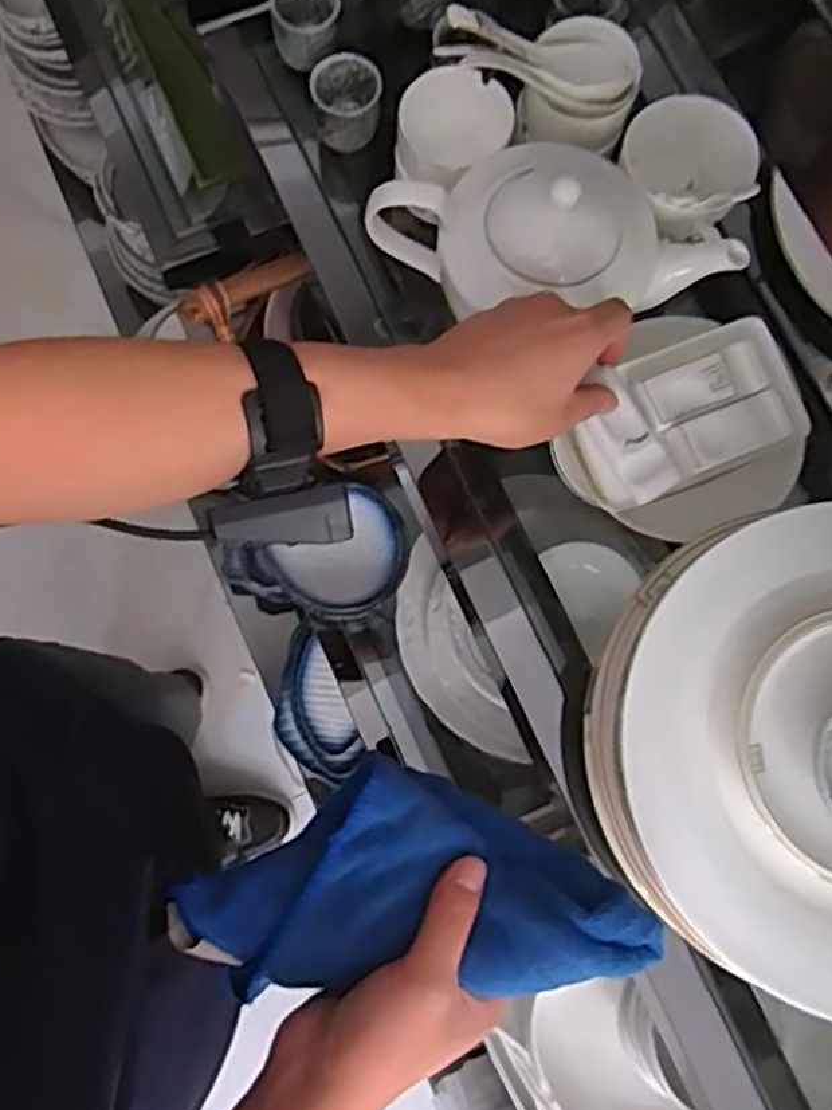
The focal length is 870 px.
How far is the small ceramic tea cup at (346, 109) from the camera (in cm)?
61.4
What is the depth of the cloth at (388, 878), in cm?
44.0
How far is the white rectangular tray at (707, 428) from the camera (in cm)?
53.9
